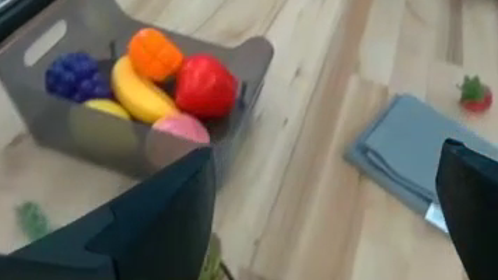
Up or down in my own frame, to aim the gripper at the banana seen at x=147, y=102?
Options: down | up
down
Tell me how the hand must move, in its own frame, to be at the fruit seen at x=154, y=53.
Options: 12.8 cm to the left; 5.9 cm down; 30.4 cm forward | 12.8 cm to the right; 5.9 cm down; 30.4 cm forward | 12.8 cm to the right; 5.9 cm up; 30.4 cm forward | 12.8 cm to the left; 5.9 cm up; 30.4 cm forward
12.8 cm to the left; 5.9 cm down; 30.4 cm forward
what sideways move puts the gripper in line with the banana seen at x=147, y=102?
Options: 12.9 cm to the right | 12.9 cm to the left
12.9 cm to the left
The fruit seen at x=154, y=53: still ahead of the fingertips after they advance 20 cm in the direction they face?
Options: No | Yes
Yes
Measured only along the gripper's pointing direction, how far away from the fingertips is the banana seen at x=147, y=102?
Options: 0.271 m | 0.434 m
0.271 m
